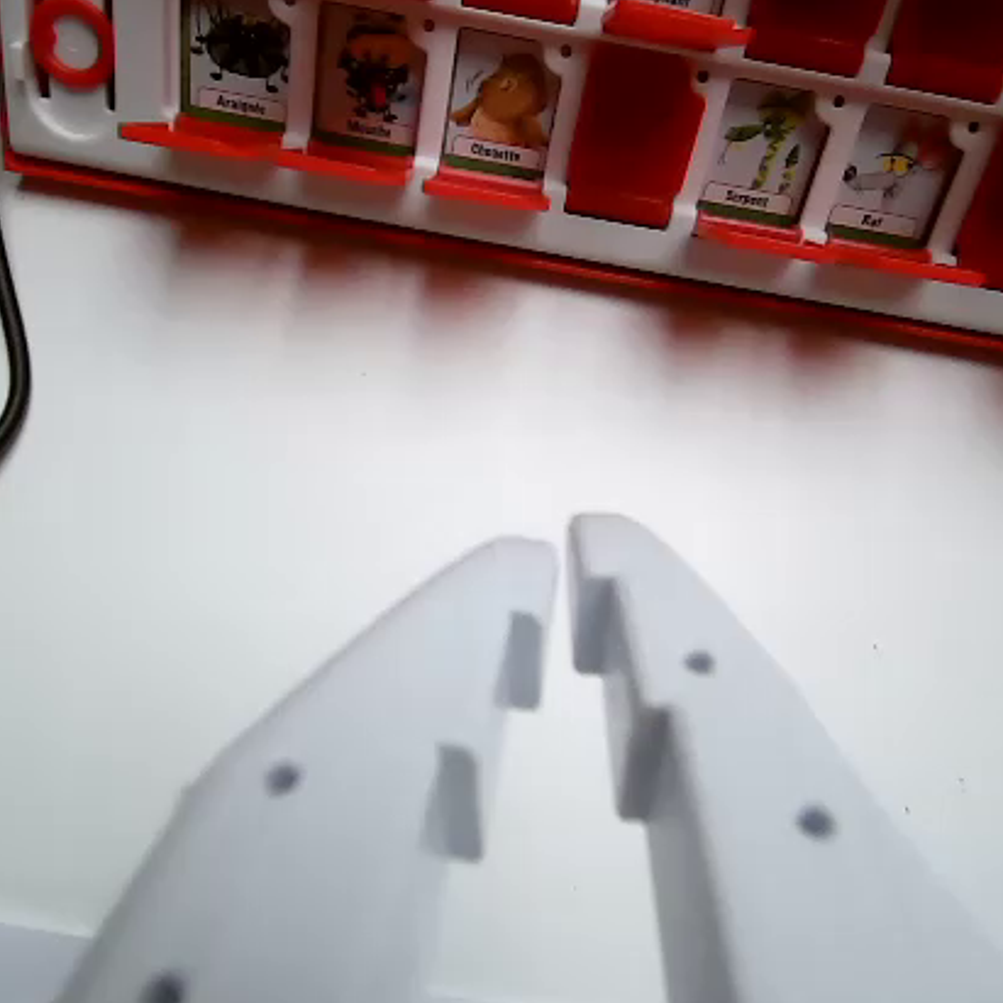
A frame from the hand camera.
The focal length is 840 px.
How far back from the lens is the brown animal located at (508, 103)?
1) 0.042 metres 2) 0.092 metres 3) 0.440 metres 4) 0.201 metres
4

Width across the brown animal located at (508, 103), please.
0.017 metres

